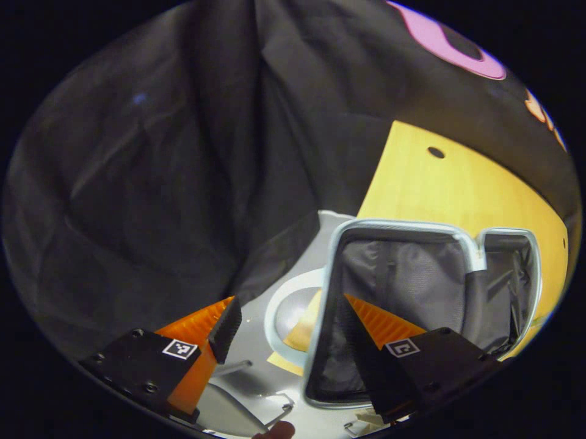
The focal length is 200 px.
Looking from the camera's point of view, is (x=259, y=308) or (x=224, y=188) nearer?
(x=224, y=188)

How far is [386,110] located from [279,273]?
3.186 feet

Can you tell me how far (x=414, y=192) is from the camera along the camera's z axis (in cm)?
32.2

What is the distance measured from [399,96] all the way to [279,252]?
2.872 ft

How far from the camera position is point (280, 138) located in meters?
0.613

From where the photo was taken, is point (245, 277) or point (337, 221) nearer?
point (245, 277)

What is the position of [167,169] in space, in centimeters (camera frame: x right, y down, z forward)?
(-27.8, -12.8, 35.8)

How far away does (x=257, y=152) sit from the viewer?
0.577 m

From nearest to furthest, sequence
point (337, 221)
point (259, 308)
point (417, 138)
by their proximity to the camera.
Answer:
point (417, 138), point (259, 308), point (337, 221)

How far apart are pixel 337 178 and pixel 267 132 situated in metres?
0.433

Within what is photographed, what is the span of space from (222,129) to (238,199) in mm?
252

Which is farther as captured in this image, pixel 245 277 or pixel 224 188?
pixel 245 277

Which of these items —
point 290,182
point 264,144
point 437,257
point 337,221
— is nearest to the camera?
point 437,257

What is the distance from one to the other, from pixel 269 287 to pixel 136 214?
2.710 ft

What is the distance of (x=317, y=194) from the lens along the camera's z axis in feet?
3.467

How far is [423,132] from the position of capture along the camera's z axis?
0.447m

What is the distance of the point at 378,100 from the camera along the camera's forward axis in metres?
0.449

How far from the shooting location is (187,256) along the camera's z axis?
19.83 inches

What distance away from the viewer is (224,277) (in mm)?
674

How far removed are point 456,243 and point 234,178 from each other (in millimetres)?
559

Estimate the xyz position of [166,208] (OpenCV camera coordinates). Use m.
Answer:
(-0.300, -0.032, 0.396)

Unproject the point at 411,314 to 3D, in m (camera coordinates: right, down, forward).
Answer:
(0.140, 0.125, 0.172)

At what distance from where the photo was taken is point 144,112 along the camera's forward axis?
0.813ft
